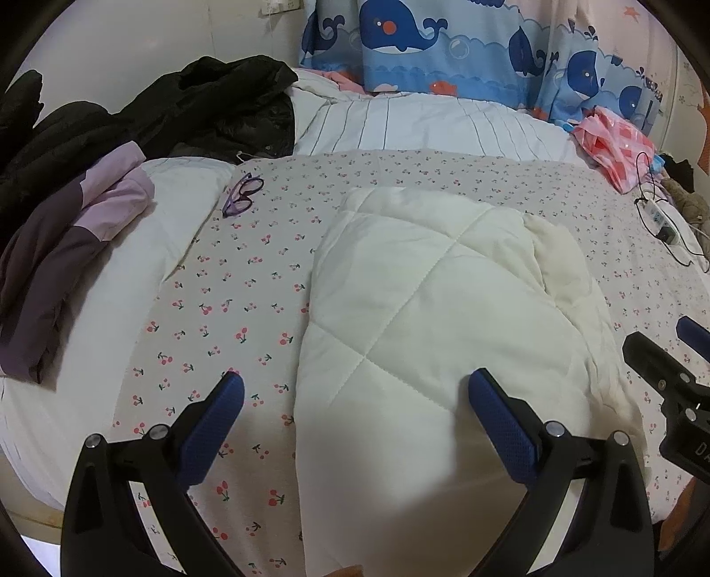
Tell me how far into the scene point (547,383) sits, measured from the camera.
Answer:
107 millimeters
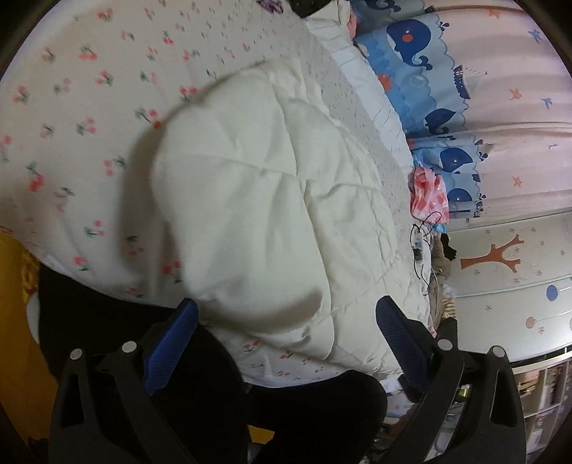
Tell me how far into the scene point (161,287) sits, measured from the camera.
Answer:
123 millimeters
